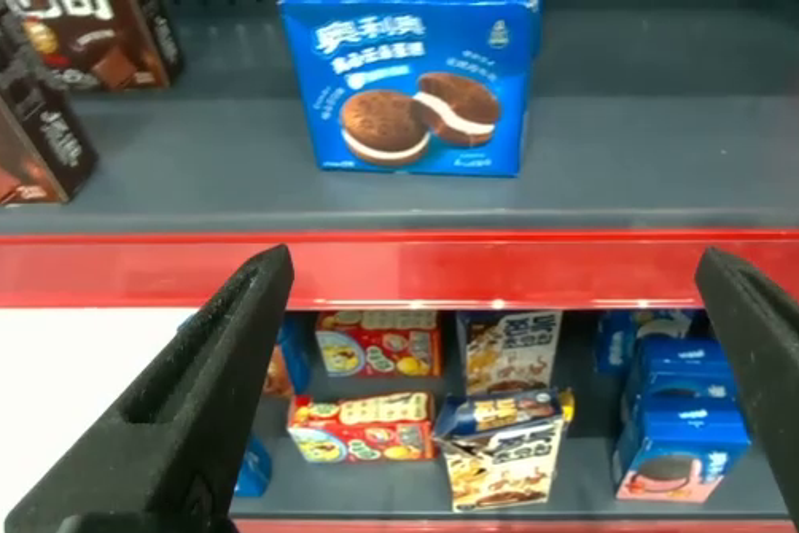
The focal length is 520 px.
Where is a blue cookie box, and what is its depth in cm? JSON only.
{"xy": [408, 83], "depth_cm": 24.5}
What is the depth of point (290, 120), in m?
0.323
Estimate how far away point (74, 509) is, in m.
0.065
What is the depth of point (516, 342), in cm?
57.2
